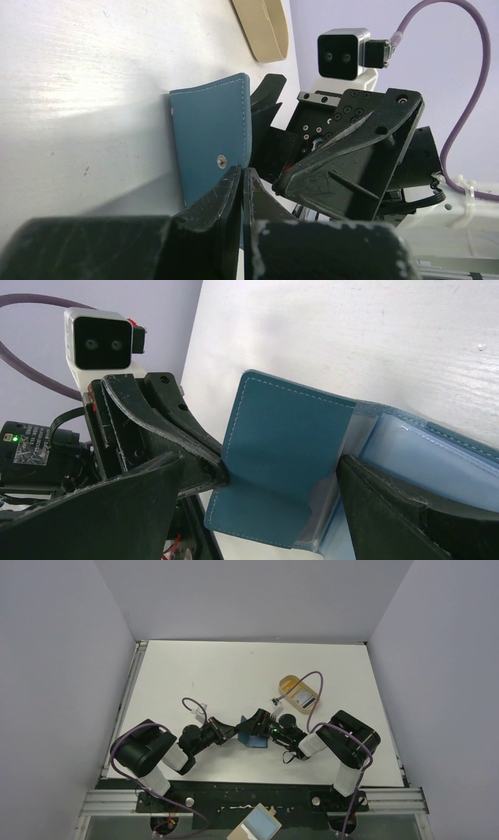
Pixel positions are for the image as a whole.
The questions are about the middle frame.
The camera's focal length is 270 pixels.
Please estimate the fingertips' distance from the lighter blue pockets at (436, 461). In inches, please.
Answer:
3.3 in
